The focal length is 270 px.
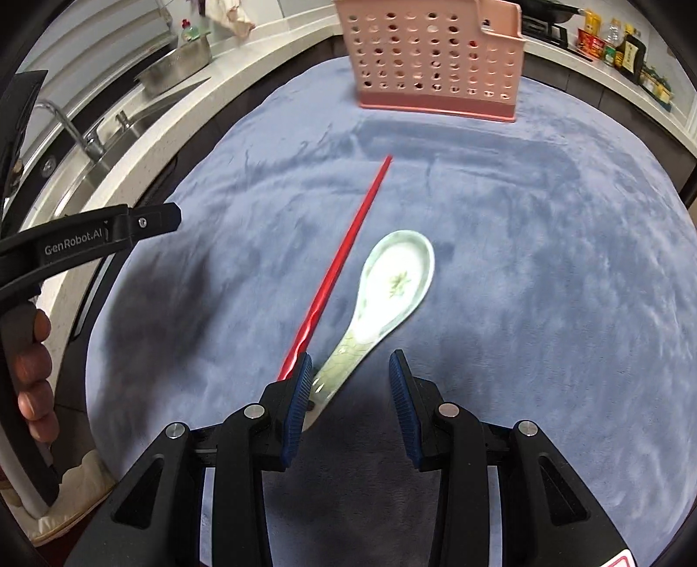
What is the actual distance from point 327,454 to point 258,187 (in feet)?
0.70

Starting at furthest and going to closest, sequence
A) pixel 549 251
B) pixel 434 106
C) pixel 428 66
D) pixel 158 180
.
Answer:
pixel 158 180 → pixel 434 106 → pixel 428 66 → pixel 549 251

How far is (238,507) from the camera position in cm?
4.3

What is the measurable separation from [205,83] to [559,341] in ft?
2.08

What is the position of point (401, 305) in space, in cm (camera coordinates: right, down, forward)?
(2.8, 0.6, 14.2)

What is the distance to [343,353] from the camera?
133 mm

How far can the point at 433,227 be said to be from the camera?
0.542 ft

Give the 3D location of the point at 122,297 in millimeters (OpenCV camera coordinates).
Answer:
(-222, 4, 194)

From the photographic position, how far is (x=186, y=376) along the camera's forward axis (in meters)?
0.15

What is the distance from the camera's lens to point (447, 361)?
0.427 feet

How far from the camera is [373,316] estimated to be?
0.467 ft

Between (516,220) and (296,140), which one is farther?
(296,140)

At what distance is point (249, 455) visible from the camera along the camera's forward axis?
60mm

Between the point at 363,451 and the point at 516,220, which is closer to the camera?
the point at 363,451

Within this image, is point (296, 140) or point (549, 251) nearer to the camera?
point (549, 251)

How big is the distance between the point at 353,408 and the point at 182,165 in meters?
0.40

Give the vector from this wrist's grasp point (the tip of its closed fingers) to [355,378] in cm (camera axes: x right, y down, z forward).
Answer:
(0.2, 0.8, 0.6)

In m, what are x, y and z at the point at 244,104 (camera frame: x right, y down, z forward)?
(-0.195, -0.349, 0.381)

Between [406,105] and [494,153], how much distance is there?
118 millimetres

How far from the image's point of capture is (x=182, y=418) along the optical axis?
0.14m

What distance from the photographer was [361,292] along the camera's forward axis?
0.485 feet

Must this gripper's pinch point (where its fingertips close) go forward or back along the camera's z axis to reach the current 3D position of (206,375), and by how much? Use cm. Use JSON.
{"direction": "forward", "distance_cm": 2.0}

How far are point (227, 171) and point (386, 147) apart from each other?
0.16 metres

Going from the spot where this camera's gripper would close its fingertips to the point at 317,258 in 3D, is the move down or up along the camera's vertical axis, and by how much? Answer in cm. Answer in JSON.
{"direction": "up", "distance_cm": 5.8}

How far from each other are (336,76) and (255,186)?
282mm

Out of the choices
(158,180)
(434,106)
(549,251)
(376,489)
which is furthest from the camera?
(158,180)

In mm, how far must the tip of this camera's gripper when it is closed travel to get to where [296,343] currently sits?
36
